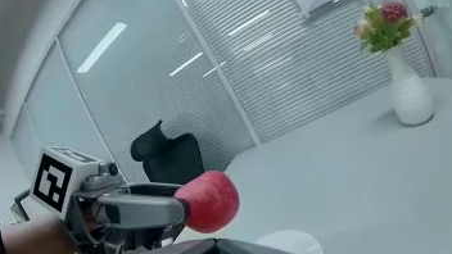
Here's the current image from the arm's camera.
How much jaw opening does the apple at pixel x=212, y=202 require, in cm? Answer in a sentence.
The real-world width of the apple at pixel x=212, y=202 is close to 6.1 cm.

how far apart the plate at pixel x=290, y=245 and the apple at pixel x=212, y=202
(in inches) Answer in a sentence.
A straight line from the plate at pixel x=290, y=245 to the apple at pixel x=212, y=202 would be 8.0 in long.

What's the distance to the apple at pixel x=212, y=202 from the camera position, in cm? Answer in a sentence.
Along the camera's viewing axis, the apple at pixel x=212, y=202 is 20.1 cm out.

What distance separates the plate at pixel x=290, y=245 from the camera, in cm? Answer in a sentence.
The camera sees the plate at pixel x=290, y=245 at a depth of 30.8 cm.

